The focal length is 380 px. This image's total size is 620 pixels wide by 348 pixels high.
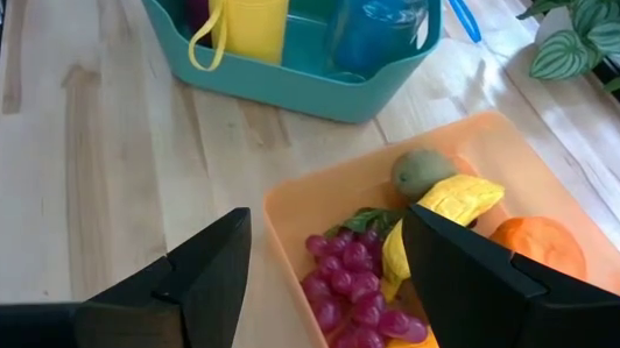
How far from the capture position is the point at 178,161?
35.9 centimetres

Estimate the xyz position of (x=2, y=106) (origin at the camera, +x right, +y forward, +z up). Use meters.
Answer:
(-0.300, 0.356, 0.066)

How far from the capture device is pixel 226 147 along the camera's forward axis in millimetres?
375

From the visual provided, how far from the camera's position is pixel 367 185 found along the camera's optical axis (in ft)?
1.142

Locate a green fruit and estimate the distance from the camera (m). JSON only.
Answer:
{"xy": [422, 170], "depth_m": 0.320}

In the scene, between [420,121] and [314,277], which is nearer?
[314,277]

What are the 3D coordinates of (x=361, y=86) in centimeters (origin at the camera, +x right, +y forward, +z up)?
(4.6, 34.1, 7.9)

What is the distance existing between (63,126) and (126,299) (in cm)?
37.1

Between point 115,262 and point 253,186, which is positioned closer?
point 115,262

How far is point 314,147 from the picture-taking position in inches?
15.44

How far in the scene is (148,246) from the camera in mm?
316

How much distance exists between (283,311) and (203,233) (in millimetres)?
244

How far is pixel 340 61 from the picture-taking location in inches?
14.32

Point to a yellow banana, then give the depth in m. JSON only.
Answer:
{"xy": [446, 203], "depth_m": 0.289}

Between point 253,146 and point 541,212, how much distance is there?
27.9 cm

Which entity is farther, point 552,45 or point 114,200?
point 552,45

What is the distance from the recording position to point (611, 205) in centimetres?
42.0

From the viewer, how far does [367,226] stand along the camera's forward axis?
1.004 ft

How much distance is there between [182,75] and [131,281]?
35.6cm
